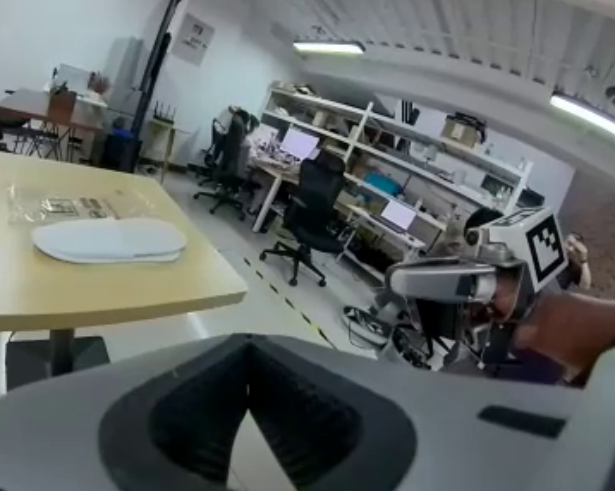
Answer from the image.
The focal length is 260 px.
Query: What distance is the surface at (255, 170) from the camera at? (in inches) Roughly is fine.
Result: approx. 118 in
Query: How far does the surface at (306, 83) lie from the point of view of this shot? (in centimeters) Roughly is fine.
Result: approx. 457 cm
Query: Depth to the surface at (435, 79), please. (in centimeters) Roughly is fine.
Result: approx. 309 cm
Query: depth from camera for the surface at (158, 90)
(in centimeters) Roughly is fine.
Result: approx. 261 cm
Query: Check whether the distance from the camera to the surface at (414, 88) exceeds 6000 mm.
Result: no
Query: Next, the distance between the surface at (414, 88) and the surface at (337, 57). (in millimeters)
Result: approx. 1552 mm
